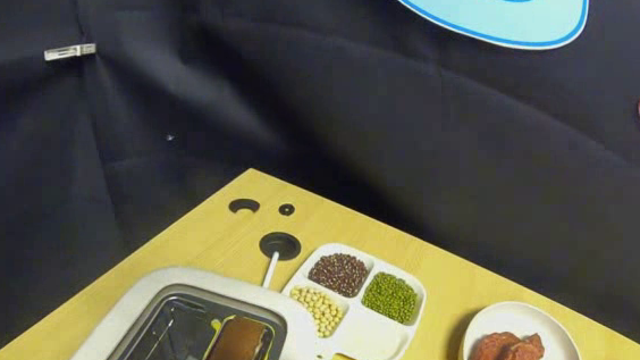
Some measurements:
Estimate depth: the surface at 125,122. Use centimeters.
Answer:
It's about 70.4 centimeters away.
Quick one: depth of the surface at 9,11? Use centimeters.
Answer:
The depth is 40.3 centimeters.
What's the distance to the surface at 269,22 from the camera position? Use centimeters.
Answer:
The surface at 269,22 sits about 53.5 centimeters away.
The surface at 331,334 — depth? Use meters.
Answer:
Close to 0.349 meters.
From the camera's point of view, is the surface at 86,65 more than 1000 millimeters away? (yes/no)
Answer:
No
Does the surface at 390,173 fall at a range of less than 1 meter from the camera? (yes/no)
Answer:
Yes
